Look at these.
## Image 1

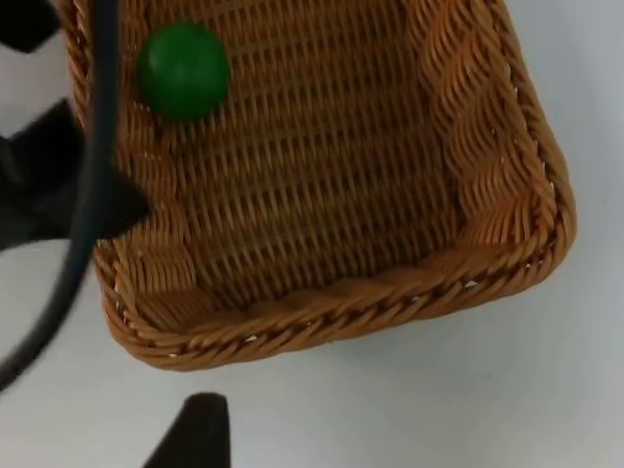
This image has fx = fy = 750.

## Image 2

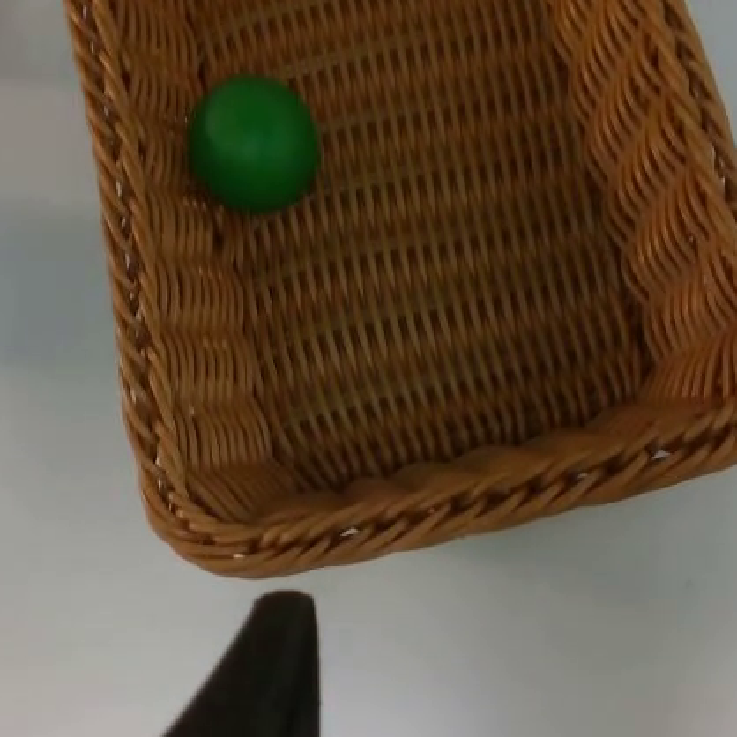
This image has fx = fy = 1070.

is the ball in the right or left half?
Left.
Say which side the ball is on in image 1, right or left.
Left.
